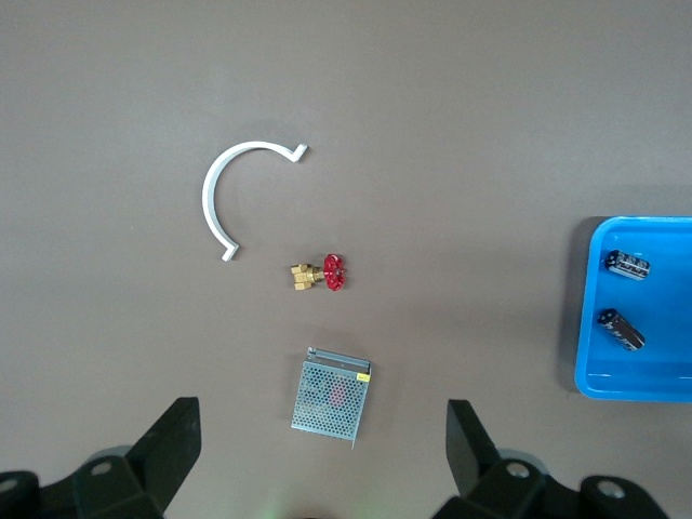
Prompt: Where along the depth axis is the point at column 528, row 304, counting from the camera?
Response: 0.615 m

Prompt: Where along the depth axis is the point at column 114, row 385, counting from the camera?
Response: 0.674 m

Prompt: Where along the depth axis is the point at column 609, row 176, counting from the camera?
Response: 0.577 m

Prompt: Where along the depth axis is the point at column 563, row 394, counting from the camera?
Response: 0.636 m

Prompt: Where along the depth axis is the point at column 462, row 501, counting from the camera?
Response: 0.086 m

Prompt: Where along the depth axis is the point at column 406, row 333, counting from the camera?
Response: 0.632 m

